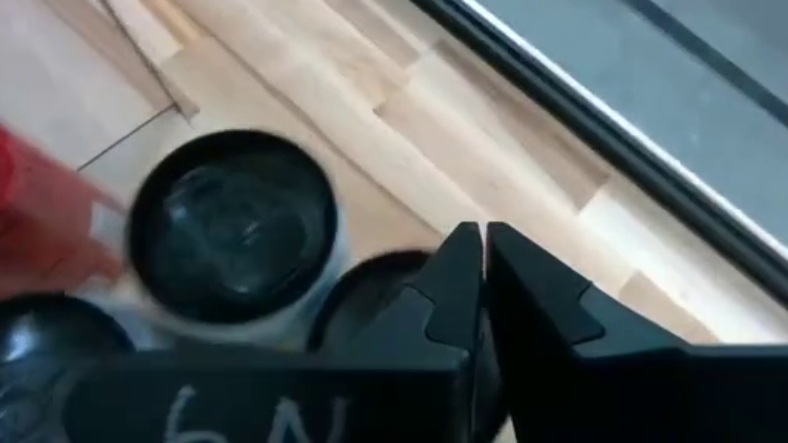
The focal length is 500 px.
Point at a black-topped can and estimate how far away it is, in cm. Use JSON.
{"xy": [239, 256], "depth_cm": 12.8}
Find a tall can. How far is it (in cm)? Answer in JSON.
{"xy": [37, 220], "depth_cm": 19.1}
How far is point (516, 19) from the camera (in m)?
1.565
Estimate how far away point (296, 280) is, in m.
0.128
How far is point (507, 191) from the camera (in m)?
0.361
